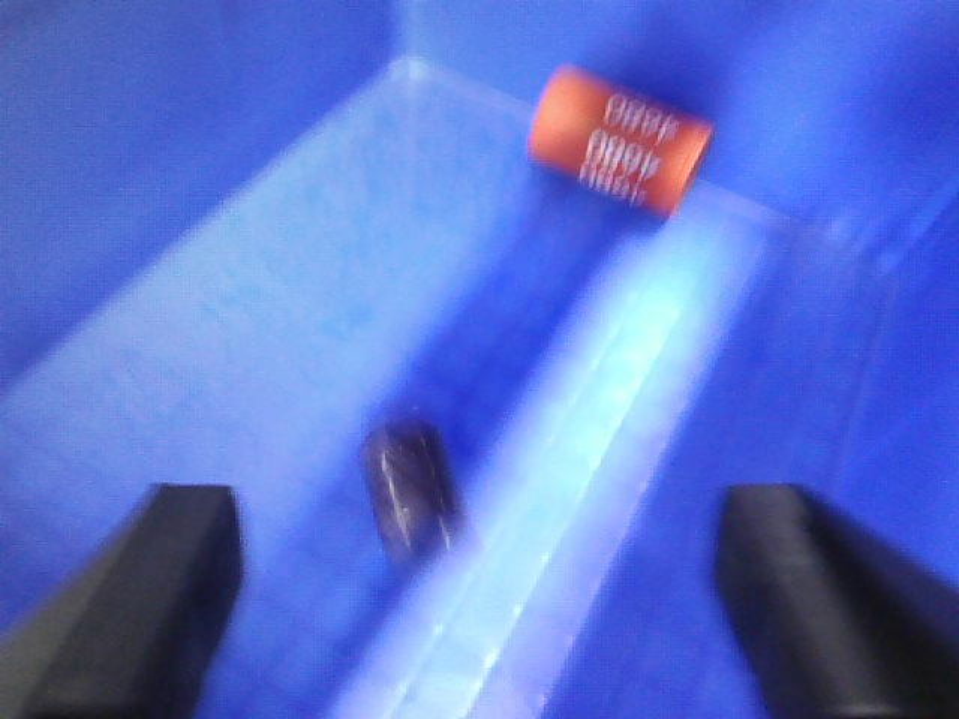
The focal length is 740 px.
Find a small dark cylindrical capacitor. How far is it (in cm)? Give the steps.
Position in the image: (408, 489)
Edge pixels: (392, 420), (429, 558)
Size in pixels = sqrt((429 - 392)**2 + (558 - 420)**2) = 143 px
Real size ~ 5.8 cm
Distance = focal length * real size / size in pixels = 740 * 5.8 / 143 = 30.0 cm
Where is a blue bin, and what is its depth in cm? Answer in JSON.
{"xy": [227, 300], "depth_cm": 34.5}
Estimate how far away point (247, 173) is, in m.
0.362
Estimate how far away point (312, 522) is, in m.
0.295
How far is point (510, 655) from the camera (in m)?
0.268
